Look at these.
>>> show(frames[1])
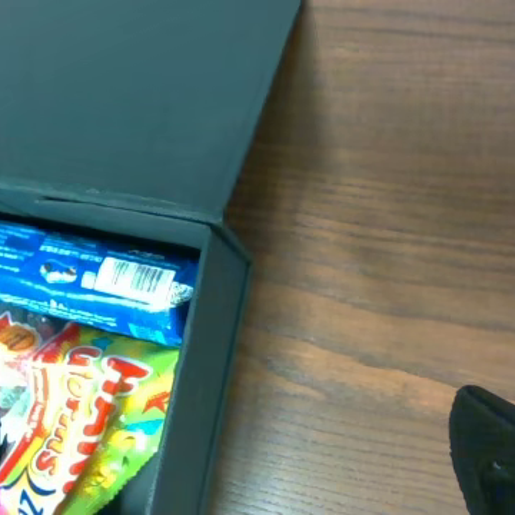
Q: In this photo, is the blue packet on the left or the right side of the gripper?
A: left
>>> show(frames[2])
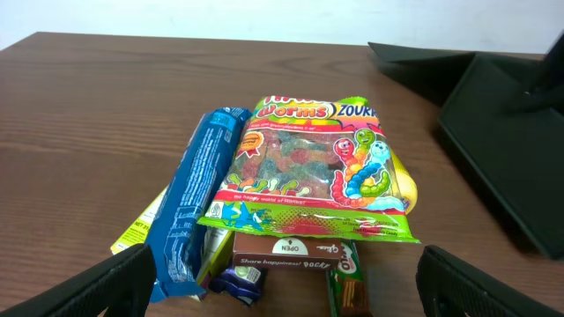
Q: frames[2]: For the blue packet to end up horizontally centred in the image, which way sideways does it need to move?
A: right
